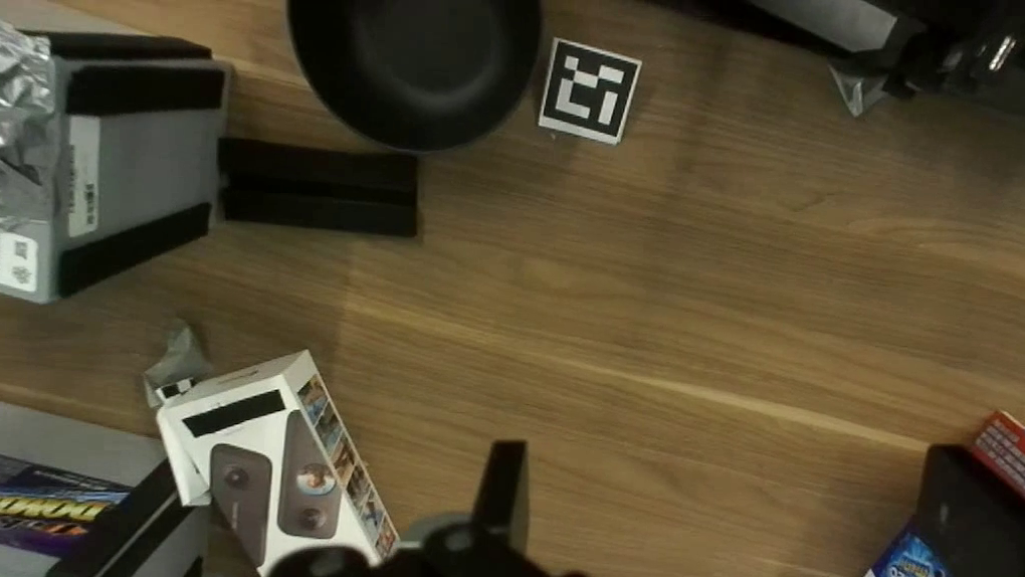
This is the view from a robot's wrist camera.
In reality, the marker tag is 6.7 cm wide.
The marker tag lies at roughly 56.3 cm from the camera.
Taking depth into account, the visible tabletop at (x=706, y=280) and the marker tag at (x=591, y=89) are 18.2 cm apart.
